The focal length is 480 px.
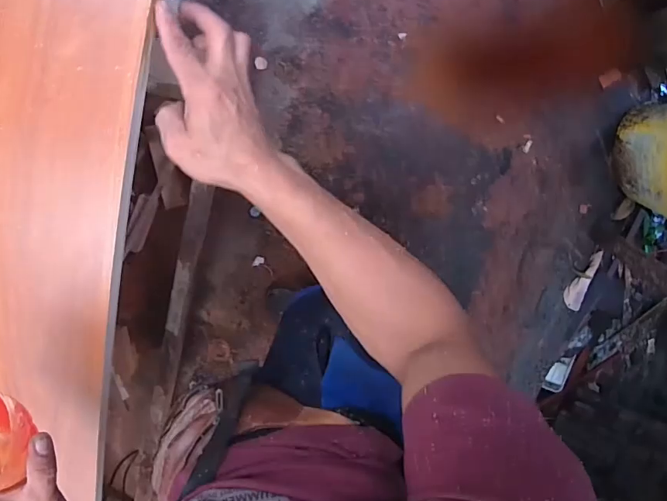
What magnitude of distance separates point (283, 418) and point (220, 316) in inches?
37.95

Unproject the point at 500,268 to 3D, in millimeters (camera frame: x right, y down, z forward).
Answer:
(461, 56, 1251)

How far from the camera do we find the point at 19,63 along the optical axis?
1.117 ft

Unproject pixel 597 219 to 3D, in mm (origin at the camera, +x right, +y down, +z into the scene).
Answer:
(781, -63, 1236)

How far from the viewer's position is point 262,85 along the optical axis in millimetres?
1240

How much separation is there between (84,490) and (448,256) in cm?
104.0

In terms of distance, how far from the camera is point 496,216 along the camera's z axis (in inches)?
48.46

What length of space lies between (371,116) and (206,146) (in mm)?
938

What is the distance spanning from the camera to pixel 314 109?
124.1 cm

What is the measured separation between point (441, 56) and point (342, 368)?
89.6cm

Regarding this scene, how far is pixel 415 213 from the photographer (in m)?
1.28

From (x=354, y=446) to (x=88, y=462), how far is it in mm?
296

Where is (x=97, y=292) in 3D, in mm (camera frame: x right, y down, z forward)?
(-210, 42, 392)

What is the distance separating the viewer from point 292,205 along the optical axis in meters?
0.38

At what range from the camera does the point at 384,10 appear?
44.13 inches

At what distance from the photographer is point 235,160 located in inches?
14.14

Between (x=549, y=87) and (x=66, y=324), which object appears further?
(x=549, y=87)

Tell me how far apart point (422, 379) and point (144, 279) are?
1.27m

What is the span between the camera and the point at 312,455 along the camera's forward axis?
1.466 ft
